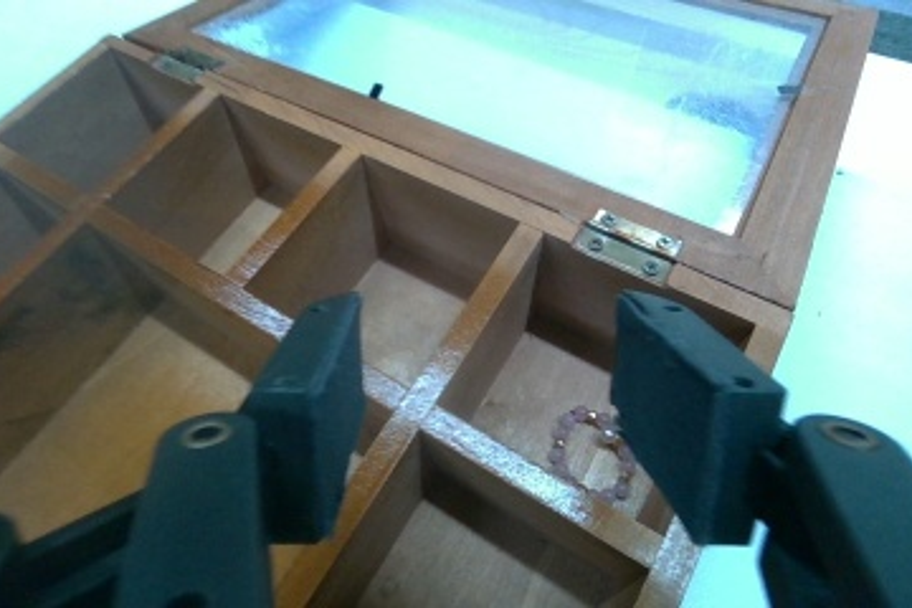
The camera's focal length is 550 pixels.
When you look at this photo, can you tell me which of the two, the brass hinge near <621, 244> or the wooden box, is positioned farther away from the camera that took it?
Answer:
Farther: the wooden box
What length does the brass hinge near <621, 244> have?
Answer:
2.5 cm.
